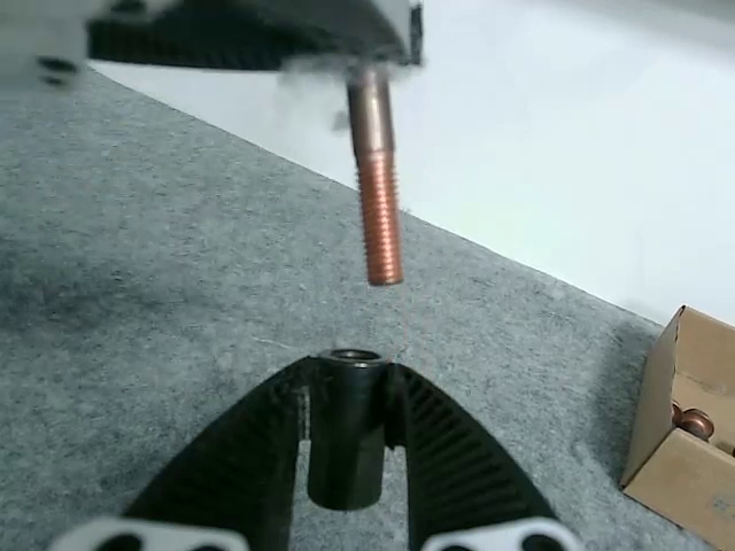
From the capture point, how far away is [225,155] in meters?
0.516

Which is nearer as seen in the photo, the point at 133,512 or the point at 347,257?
the point at 133,512

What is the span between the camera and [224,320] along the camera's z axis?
314 mm

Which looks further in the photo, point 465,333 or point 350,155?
point 350,155

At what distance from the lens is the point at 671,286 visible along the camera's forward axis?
426 mm

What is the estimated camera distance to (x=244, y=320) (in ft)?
1.043

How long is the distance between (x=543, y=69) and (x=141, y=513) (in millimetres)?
417

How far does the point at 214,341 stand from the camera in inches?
11.70

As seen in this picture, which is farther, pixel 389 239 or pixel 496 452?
pixel 389 239

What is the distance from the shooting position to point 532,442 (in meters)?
0.293

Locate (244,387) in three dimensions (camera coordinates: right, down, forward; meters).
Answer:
(-0.072, 0.059, 0.274)

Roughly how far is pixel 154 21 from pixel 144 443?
19.1cm

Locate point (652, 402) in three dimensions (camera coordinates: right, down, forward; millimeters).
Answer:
(162, 76, 311)

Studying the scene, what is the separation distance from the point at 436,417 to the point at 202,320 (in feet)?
0.774

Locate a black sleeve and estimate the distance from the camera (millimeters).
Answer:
(346, 427), 113 millimeters

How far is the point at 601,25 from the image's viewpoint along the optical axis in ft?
1.240

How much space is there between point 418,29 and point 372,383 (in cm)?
7.9

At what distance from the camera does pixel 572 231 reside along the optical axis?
44.4cm
